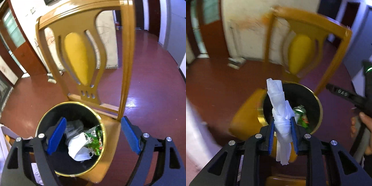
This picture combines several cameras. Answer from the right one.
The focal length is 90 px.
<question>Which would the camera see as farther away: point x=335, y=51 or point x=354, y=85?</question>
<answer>point x=335, y=51</answer>
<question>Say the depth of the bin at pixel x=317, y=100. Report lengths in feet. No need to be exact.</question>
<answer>1 foot</answer>
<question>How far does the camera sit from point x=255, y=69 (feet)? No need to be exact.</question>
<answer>4 feet</answer>
